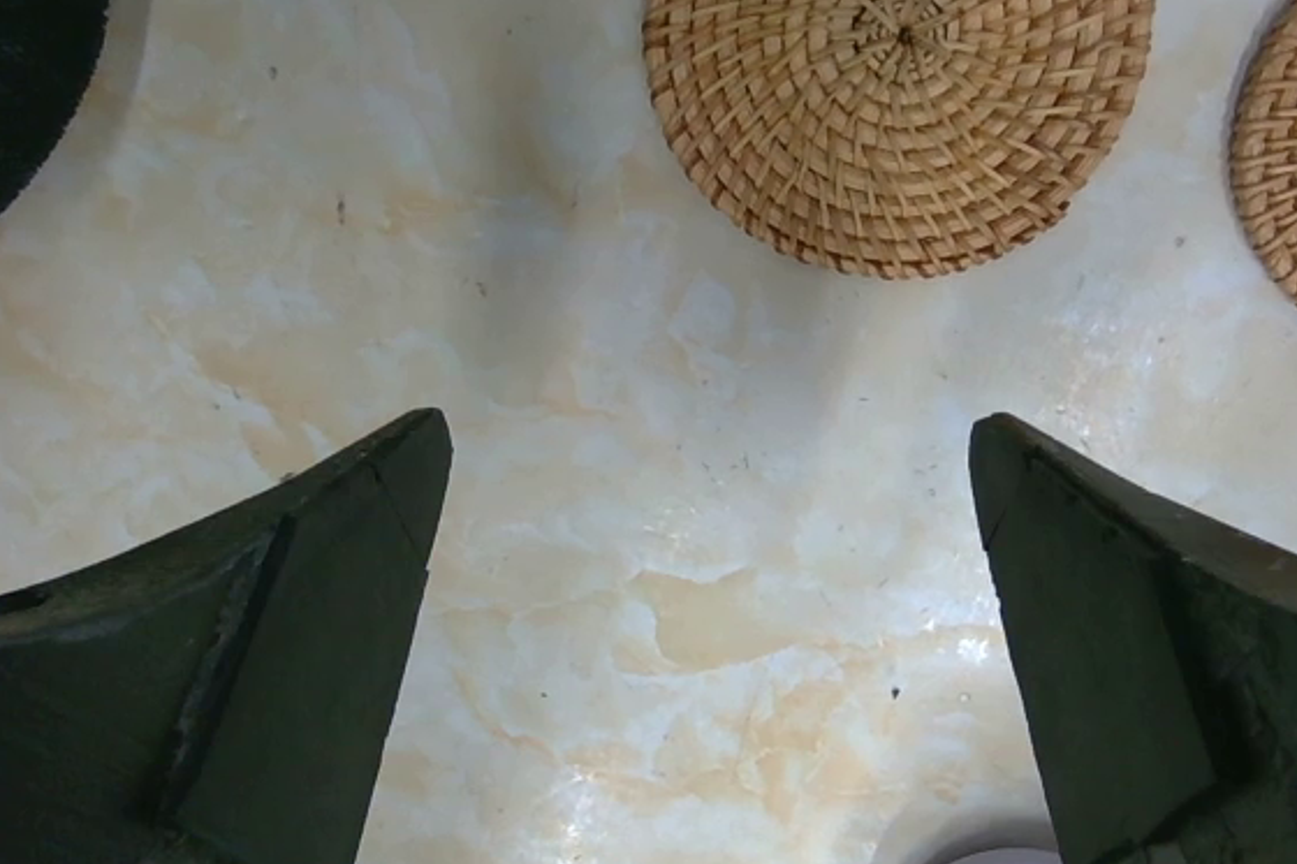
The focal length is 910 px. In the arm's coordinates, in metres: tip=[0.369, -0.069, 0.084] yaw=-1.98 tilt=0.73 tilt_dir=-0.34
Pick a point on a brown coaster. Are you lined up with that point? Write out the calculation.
Brown coaster: pixel (902, 5)
Spot straight below the gripper: (730, 361)
Gap right in the image ≈ 0.037 m
Gap up in the image ≈ 0.078 m
Image right, in the arm's axes = (cos(yaw), sin(yaw)) = (cos(-1.98), sin(-1.98)) = (-0.398, -0.917)
Image up, in the arm's axes = (-sin(yaw), cos(yaw)) = (0.917, -0.398)
Move = gap right × image right + gap up × image up = 0.037 × (-0.398, -0.917) + 0.078 × (0.917, -0.398) = (0.057, -0.065) m
Goal = tip + move = (0.369, -0.069) + (0.057, -0.065) = (0.426, -0.134) m
Distance to move = √(0.057² + (-0.065)²) = 0.086 m
Lined up (within 0.02 m)? 0.086 ≥ 0.02, so no
